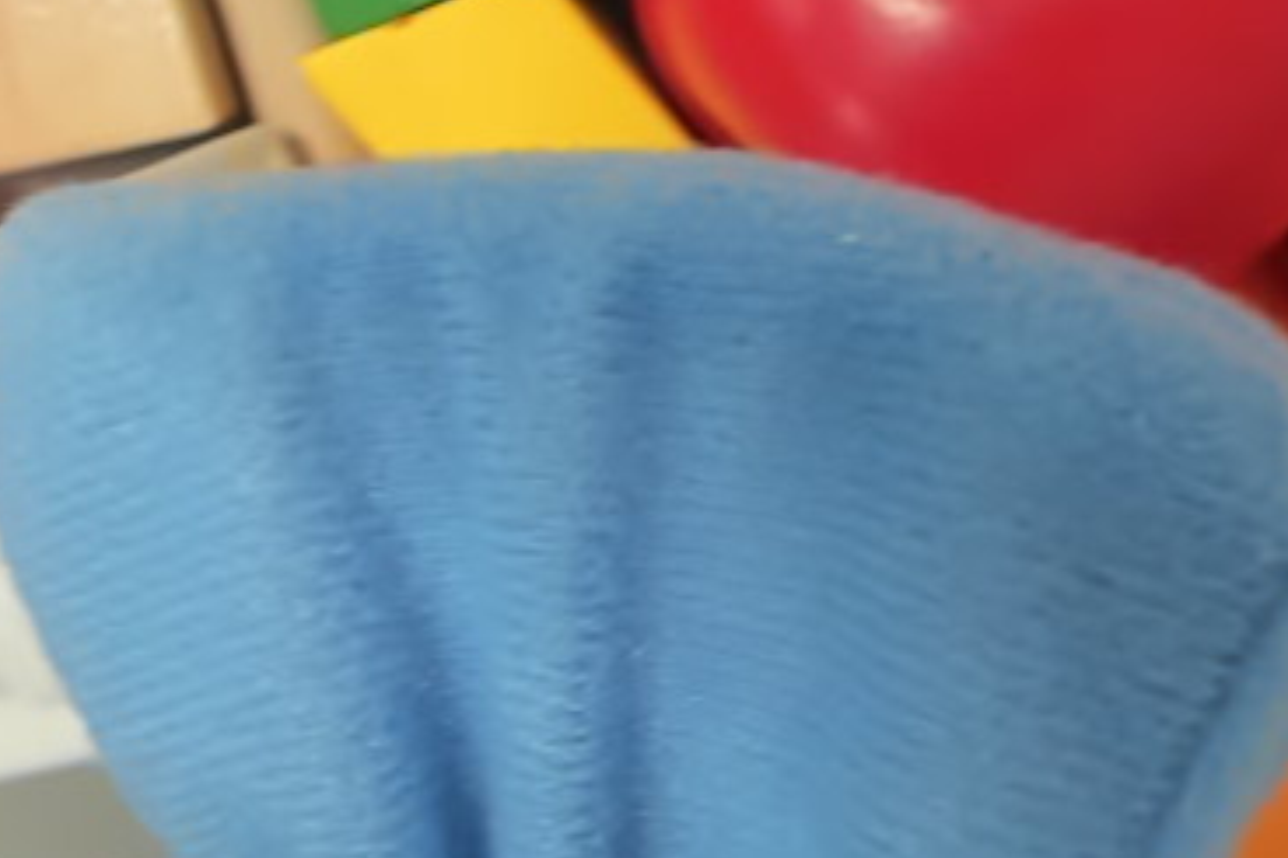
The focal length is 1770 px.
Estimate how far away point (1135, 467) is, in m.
0.08
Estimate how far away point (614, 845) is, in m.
0.09
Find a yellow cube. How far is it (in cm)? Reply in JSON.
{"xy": [505, 64], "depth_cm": 19.8}
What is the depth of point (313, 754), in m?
0.09
